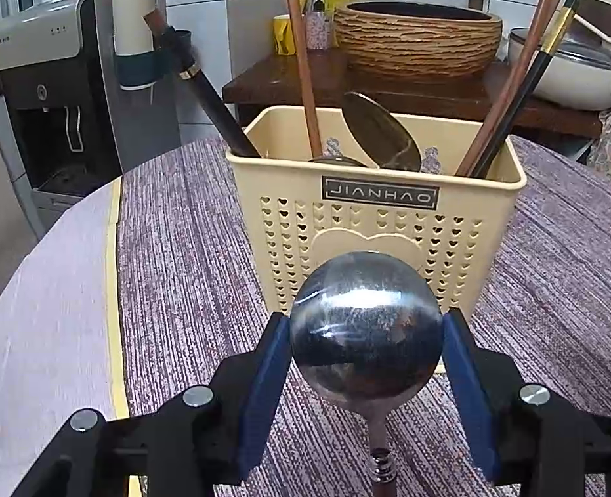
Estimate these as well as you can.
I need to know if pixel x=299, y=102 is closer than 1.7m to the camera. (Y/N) Y
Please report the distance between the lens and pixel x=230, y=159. That's 18.4cm.
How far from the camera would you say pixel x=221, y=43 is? Close to 78.4cm.
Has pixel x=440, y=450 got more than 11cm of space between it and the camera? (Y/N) Y
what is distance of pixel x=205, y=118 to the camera It's 91.9cm away.
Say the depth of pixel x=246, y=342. Approximately 28.9cm.
